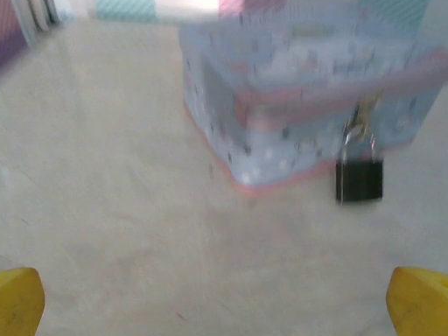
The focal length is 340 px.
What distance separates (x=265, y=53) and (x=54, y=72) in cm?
23.5

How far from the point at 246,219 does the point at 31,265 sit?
0.435 ft

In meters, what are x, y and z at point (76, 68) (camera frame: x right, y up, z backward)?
(-0.157, 0.106, -0.355)

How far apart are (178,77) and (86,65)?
10.3cm

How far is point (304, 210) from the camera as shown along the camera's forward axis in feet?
0.774

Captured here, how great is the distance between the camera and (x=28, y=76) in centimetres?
34.0

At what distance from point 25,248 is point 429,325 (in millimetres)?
208

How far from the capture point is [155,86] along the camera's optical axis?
1.101 ft

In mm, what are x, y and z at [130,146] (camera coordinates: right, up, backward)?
(-75, 17, -272)

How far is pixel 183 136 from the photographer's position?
28.5cm

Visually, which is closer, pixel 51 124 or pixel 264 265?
pixel 264 265

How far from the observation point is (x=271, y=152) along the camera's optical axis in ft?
0.713

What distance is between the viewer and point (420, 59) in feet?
0.791

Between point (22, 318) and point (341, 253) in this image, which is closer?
point (22, 318)

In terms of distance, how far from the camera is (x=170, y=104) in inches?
12.44

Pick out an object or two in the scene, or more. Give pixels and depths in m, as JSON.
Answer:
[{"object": "tin", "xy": [304, 91], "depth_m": 0.205}]

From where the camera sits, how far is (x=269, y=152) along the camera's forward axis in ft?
0.711

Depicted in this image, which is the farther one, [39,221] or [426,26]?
[426,26]
